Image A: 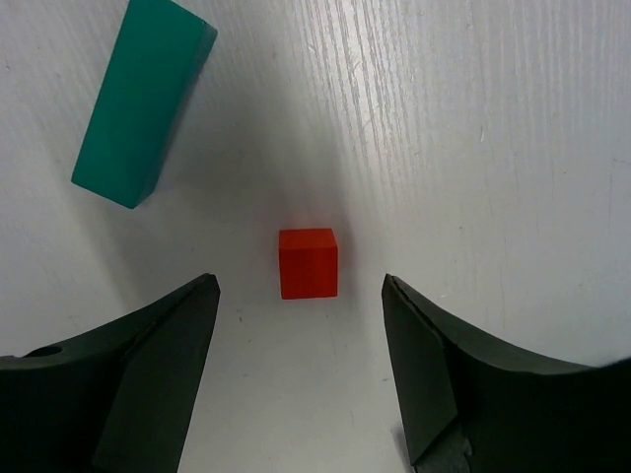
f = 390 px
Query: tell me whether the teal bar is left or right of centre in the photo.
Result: Left
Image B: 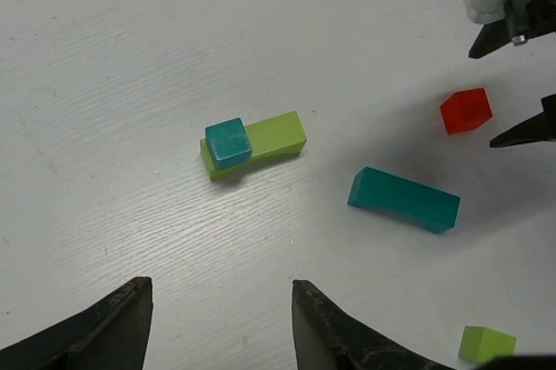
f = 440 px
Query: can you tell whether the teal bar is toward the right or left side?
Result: Right
